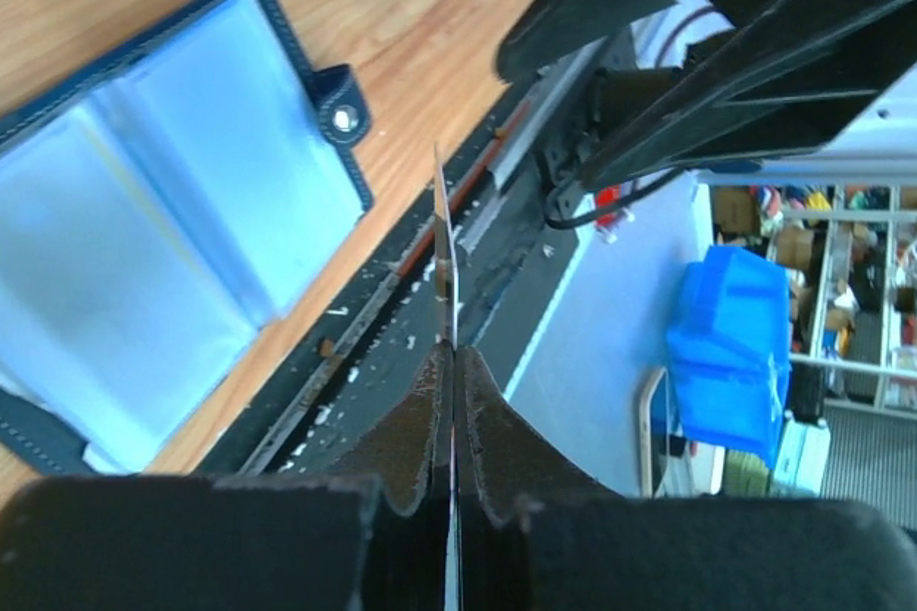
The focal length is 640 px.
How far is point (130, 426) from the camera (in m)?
0.191
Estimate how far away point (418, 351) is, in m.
0.330
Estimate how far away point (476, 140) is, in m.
0.374
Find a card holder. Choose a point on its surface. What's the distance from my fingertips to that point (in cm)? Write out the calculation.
Where the fingertips would meet: at (453, 354), depth: about 14.9 cm
Card holder: at (69, 269), depth: about 17.2 cm
Ahead = object depth - fingertip depth = 17.2 - 14.9 = 2.3 cm
Right of the fingertips: about -10.5 cm
Down from the fingertips: about -2.0 cm
Straight-line distance = sqrt(ahead^2 + right^2 + down^2) = sqrt(2.3^2 + (-10.5)^2 + (-2.0)^2) = 10.9 cm
